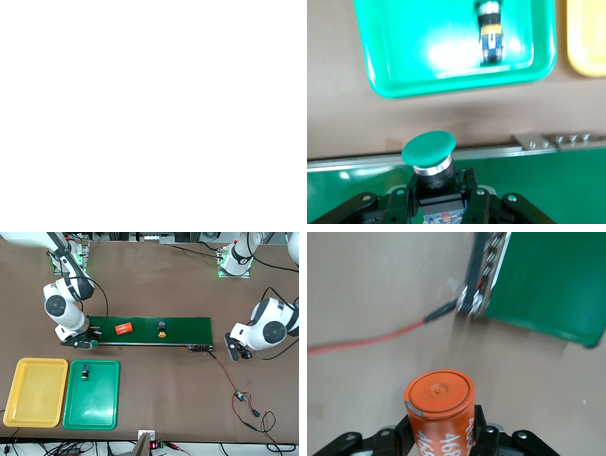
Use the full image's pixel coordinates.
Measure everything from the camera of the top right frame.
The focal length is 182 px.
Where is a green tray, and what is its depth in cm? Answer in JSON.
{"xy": [447, 80], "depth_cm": 25.8}
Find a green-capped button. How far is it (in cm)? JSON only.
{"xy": [429, 150], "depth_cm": 12.8}
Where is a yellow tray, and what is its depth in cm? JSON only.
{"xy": [587, 42], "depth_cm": 24.0}
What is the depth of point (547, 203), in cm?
21.2
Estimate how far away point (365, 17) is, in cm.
24.3
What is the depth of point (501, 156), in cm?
20.7
